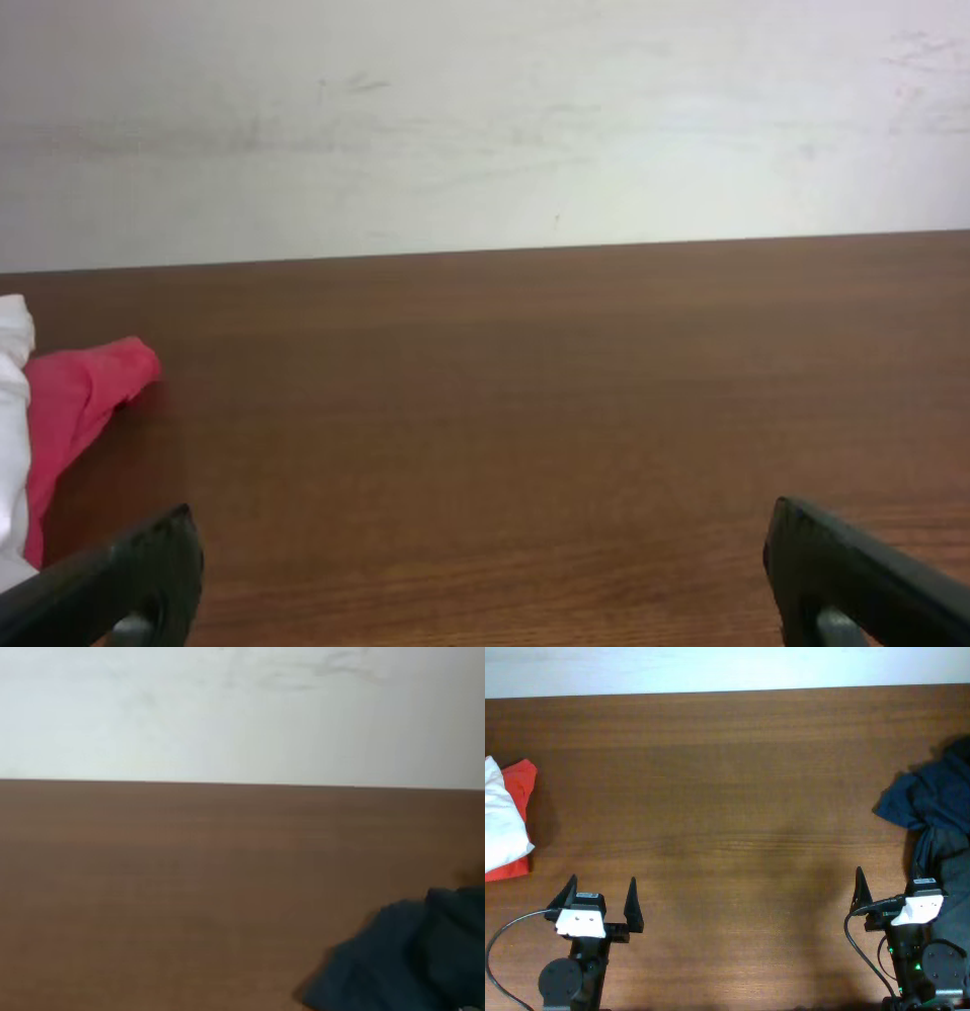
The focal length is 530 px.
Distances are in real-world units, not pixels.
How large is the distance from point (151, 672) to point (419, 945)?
1.285 feet

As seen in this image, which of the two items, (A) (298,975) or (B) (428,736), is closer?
(A) (298,975)

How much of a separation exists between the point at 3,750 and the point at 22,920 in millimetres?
305

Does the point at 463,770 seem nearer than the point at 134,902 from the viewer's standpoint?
No

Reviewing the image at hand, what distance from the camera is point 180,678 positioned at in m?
0.582

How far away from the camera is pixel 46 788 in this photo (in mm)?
592

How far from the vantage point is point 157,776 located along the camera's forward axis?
634 millimetres

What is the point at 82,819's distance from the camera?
0.527 metres

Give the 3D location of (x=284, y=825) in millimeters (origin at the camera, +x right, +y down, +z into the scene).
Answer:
(41, -3, 535)

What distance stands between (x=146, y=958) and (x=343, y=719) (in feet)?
1.226

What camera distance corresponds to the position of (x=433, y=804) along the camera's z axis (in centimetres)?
59.2

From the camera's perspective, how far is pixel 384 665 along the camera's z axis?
0.579 meters

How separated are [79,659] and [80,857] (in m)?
0.235

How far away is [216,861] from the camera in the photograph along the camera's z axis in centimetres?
46.9

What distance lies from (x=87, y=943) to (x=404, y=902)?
23.7 centimetres

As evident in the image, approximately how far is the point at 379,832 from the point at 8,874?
0.346m

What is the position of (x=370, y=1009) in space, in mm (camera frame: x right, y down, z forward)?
(75, 108, 321)

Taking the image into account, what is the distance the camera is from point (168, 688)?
23.07 inches

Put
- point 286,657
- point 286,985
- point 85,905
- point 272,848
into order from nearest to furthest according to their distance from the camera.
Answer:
point 286,985 < point 85,905 < point 272,848 < point 286,657

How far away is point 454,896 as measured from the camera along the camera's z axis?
1.332ft

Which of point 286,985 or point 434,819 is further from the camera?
point 434,819

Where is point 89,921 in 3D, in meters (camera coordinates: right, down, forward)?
(-0.114, 0.069, 0.384)

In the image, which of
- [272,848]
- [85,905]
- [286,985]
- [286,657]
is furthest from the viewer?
[286,657]
